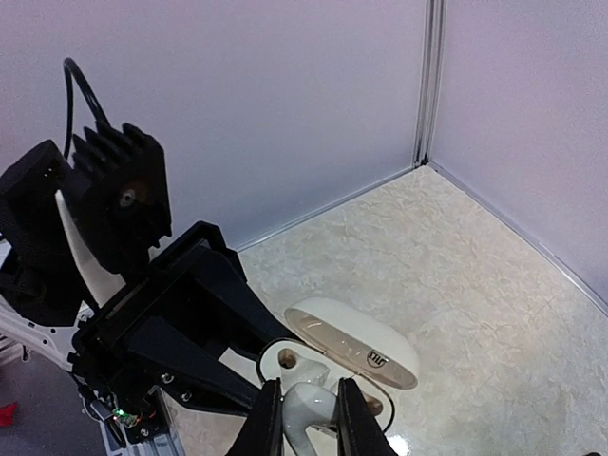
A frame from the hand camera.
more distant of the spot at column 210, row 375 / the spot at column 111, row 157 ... the spot at column 210, row 375
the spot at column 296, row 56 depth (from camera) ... 487 millimeters
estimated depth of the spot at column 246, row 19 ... 407 millimeters
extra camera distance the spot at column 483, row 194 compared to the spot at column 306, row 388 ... 574 millimeters
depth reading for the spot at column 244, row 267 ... 580 millimeters
